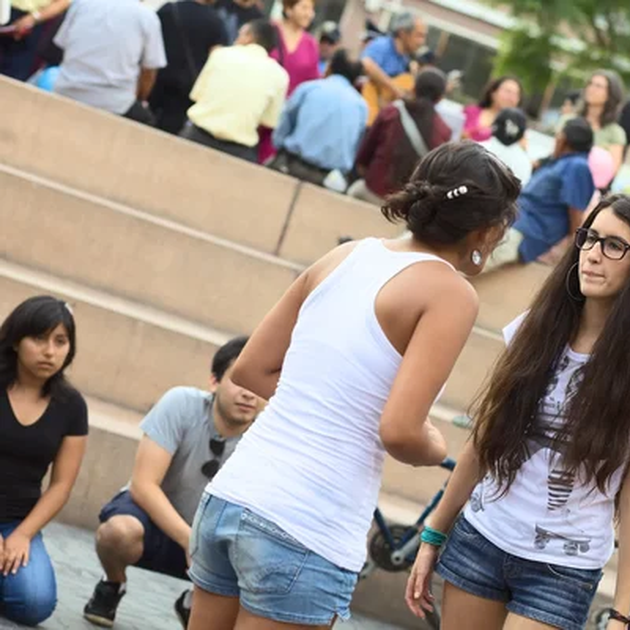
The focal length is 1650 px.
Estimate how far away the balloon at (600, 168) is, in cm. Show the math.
Endpoints: (594, 146), (606, 188)
Real size ~ 29.9 cm
Apparent size = sqrt((606 - 594)**2 + (188 - 146)**2) = 44 px
Depth = focal length * real size / apparent size = 1650 * 29.9 / 44 = 1121.2 cm
